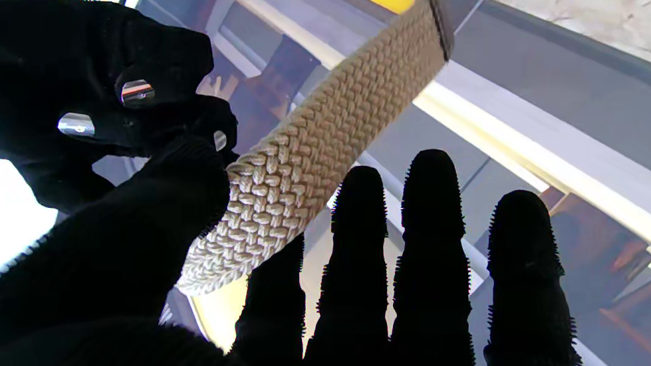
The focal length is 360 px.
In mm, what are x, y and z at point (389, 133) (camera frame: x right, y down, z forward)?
(85, -65, 473)

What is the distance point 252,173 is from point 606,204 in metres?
0.354

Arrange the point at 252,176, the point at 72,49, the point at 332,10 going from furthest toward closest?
1. the point at 332,10
2. the point at 72,49
3. the point at 252,176

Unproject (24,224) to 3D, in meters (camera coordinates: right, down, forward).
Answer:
(-0.934, 0.130, 1.181)

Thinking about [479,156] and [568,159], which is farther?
[479,156]

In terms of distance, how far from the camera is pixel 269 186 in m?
0.109

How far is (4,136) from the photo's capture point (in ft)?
0.589

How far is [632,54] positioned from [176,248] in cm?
44.2

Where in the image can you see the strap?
[316,150]

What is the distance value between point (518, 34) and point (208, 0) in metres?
0.670

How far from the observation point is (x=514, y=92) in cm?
39.1

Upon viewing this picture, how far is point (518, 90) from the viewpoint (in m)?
0.390

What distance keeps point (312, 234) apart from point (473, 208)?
8.77 inches

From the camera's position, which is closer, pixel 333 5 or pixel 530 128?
pixel 530 128

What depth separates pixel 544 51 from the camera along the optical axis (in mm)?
382

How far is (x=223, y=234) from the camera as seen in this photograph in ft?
0.356

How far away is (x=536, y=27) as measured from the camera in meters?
0.393

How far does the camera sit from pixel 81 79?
0.609 ft
